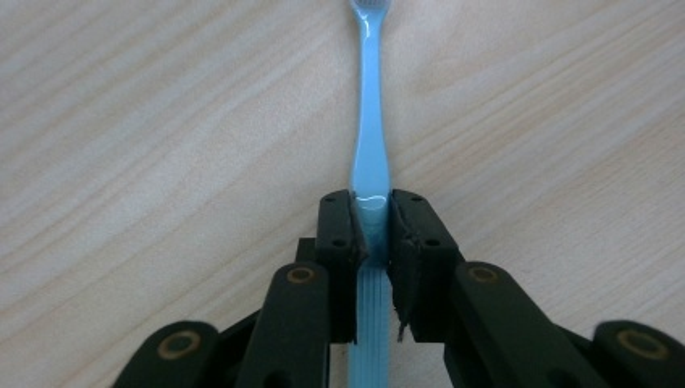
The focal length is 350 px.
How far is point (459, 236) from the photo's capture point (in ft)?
0.39

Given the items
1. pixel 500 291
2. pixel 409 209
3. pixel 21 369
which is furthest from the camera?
pixel 21 369

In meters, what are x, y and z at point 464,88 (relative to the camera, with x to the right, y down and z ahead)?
(0.041, -0.036, 0.118)

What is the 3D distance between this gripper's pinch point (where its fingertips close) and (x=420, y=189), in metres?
0.02

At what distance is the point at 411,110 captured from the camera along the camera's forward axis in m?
0.12

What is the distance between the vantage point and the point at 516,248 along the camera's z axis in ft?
0.39

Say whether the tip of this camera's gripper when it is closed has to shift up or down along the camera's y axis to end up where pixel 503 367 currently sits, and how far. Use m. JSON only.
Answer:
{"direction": "down", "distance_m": 0.017}

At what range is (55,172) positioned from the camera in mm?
114

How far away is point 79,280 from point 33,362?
0.100 ft

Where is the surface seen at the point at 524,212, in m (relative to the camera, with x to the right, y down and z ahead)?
(0.062, 0.006, 0.119)

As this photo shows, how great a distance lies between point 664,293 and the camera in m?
0.12

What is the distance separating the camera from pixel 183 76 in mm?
115

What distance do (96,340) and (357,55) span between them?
12.8 cm

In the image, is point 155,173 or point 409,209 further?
point 155,173

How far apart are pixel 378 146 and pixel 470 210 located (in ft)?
0.14

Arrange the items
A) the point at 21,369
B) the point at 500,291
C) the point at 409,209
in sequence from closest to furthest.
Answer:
the point at 500,291
the point at 409,209
the point at 21,369

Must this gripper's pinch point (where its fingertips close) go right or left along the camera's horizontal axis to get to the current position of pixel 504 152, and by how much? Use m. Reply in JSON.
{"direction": "right", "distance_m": 0.045}

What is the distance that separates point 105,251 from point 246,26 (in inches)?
3.43

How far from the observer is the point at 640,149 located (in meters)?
0.12

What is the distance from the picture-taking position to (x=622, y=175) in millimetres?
119

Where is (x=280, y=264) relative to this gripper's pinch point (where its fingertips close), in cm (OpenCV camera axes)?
(-3.0, 1.6, 0.3)

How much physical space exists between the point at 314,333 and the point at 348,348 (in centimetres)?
4.5

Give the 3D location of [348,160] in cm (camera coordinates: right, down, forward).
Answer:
(0.2, -1.1, 11.7)

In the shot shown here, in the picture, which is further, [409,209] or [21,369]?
[21,369]

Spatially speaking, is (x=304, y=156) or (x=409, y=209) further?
(x=304, y=156)

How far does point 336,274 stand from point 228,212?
5.8 cm

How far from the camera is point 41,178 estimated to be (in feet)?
0.37
